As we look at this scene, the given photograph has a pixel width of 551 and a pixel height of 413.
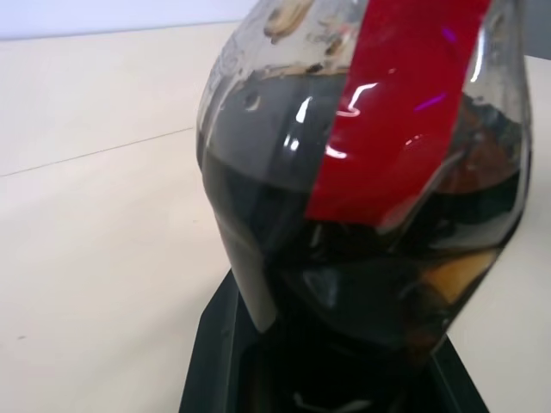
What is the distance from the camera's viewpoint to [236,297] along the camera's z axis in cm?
6.8

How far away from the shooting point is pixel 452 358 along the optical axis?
6.7cm

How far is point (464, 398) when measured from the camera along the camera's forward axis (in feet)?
0.21

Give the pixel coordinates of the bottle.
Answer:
(371, 172)
